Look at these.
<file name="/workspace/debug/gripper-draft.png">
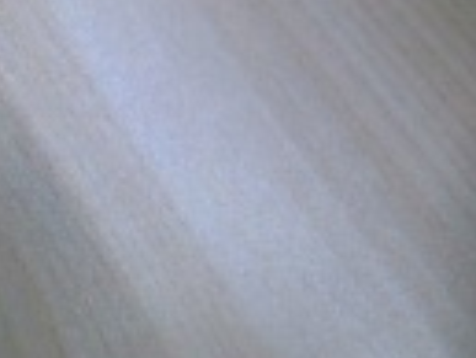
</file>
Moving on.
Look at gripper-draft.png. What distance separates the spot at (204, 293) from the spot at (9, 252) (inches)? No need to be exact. 1 inch.
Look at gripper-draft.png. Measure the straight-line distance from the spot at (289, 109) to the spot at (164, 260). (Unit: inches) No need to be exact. 1 inch.
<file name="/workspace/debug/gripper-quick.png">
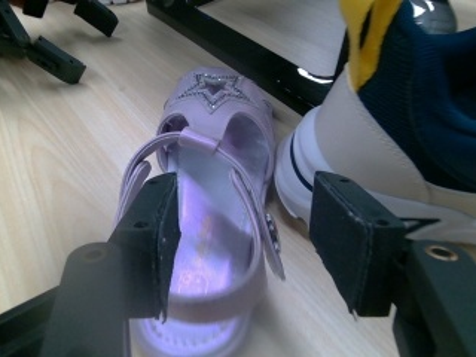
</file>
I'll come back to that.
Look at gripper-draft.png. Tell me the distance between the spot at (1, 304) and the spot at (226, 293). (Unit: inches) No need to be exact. 1 inch.
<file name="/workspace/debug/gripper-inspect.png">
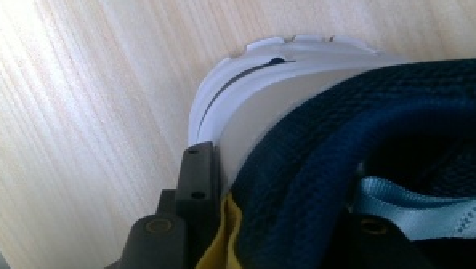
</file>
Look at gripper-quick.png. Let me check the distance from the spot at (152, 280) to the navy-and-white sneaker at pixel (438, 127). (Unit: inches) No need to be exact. 4 inches.
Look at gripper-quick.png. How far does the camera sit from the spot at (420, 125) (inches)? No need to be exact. 5 inches.
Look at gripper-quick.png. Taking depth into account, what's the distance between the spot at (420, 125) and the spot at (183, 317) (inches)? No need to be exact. 4 inches.
